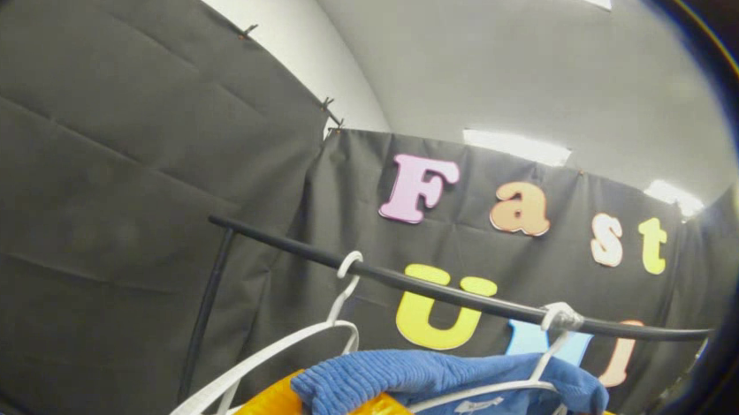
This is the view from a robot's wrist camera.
The distance separating the surface at (277, 198) and the surface at (373, 178) is roughly 0.397 meters.
The distance separating the surface at (202, 54) and the surface at (119, 356) is roughly 1.209 meters.
Of the surface at (202, 54) and the surface at (319, 125), the one sitting further away is the surface at (319, 125).
The distance from the camera to the surface at (138, 327) is 0.570 meters.
The distance separating the surface at (102, 138) and the surface at (319, 125) is roughly 0.954 meters.
Comparing how far the surface at (373, 178) and the surface at (119, 356) are from the camera, the nearer is the surface at (119, 356).
The range from the camera to the surface at (277, 198) is 1.057 meters.
Along the camera's viewing axis, the surface at (102, 138) is 0.481 meters out.
